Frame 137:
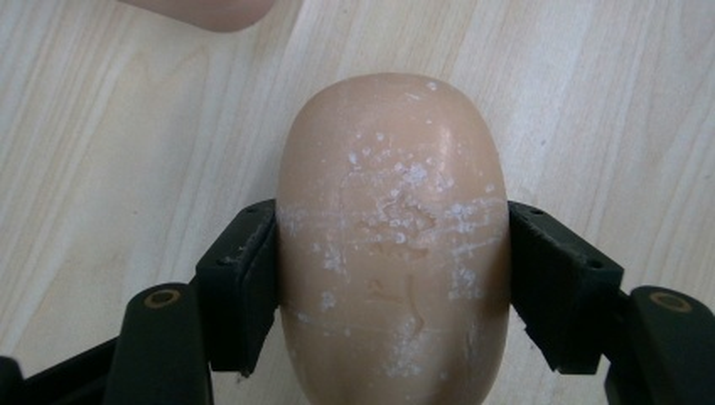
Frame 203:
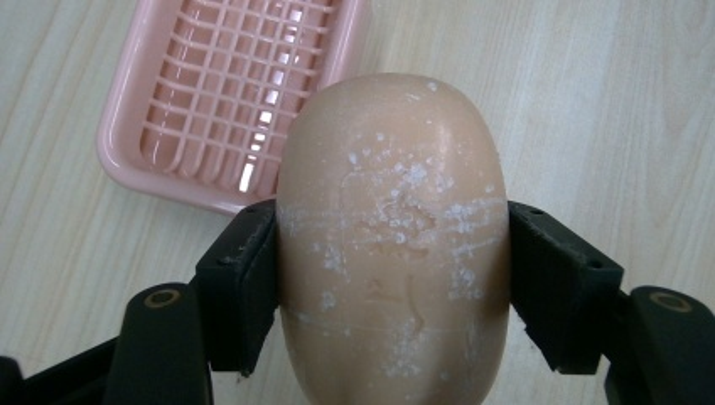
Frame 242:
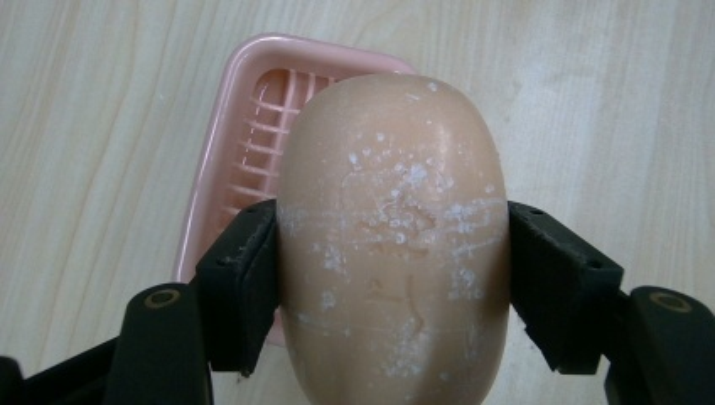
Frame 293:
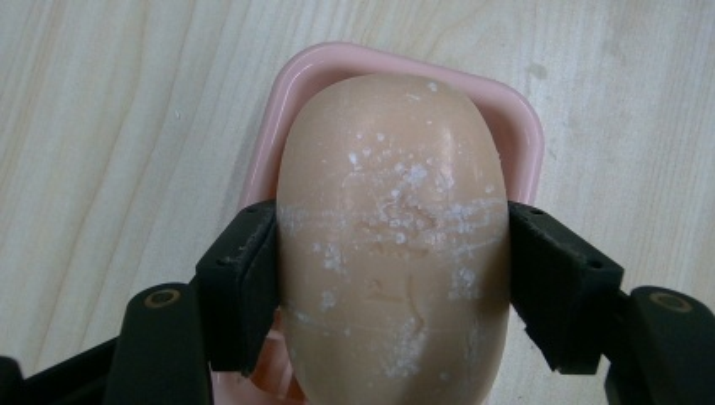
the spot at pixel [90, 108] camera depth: 141 mm
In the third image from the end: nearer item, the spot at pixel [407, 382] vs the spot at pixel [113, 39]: the spot at pixel [407, 382]
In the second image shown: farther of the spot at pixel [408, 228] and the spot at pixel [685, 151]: the spot at pixel [685, 151]
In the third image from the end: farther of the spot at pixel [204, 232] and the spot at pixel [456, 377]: the spot at pixel [204, 232]
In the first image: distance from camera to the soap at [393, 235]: 71 mm
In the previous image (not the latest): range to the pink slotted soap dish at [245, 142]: 160 mm
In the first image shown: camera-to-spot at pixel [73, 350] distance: 129 mm
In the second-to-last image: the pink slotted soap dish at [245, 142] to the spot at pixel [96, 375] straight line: 113 mm
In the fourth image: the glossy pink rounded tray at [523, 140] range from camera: 112 mm
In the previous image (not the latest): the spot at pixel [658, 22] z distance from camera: 181 mm
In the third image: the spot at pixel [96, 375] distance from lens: 61 mm
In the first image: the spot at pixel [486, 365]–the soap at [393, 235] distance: 36 mm
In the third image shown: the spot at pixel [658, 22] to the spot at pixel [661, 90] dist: 35 mm
